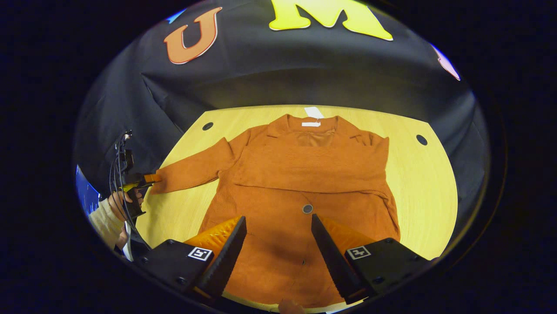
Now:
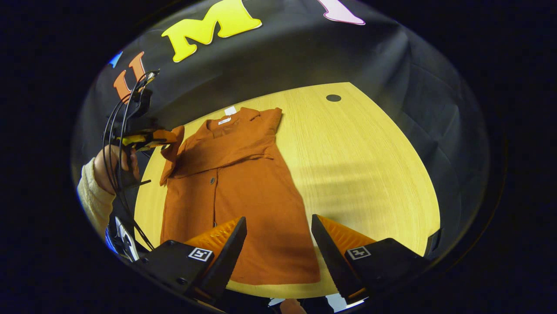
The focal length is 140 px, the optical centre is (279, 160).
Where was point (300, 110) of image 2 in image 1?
[398, 144]
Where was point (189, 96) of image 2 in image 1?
[270, 76]
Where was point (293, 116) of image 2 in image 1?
[394, 149]
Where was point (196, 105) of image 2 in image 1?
[272, 90]
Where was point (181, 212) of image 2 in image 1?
hidden
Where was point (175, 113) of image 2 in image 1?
[239, 90]
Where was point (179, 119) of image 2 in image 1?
[240, 100]
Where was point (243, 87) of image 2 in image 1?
[340, 91]
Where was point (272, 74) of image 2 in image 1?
[376, 91]
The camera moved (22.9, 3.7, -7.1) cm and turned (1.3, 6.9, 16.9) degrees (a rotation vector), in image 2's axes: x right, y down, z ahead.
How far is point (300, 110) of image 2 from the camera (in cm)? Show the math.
Same point in image 1: (398, 144)
Lens distortion: too large to triangulate
Depth by eye ≈ 42.9 cm
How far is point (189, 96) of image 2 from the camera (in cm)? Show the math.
Same point in image 1: (270, 76)
Lens distortion: too large to triangulate
Depth by eye ≈ 46.3 cm
